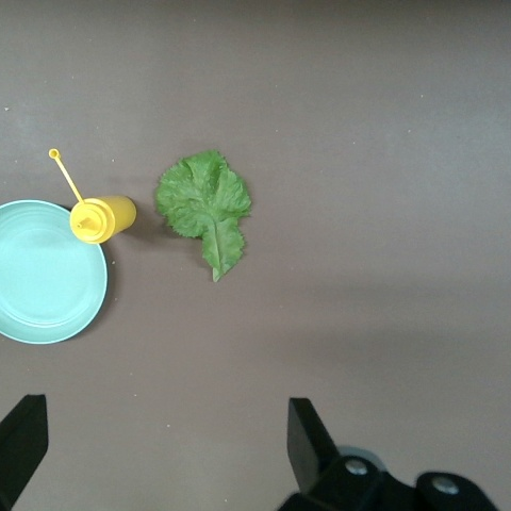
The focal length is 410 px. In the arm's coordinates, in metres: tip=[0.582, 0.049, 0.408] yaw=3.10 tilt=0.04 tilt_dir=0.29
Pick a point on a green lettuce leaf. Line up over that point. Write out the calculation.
Green lettuce leaf: pixel (201, 196)
Where the gripper would land: (198, 262)
Error right in the image ≈ 0.006 m
Error up in the image ≈ 0.089 m
Image right, in the arm's axes = (cos(yaw), sin(yaw)) = (cos(3.10), sin(3.10)) = (-0.999, 0.042)
Image up, in the arm's axes = (-sin(yaw), cos(yaw)) = (-0.042, -0.999)
Move = error right × image right + error up × image up = 0.006 × (-0.999, 0.042) + 0.089 × (-0.042, -0.999) = (-0.010, -0.089) m
Target = tip + move = (0.582, 0.049) + (-0.010, -0.089) = (0.572, -0.040) m
Length of the move = √((-0.010)² + (-0.089)²) = 0.090 m
Already lined up (within 0.02 m)? 0.090 ≥ 0.02, so no
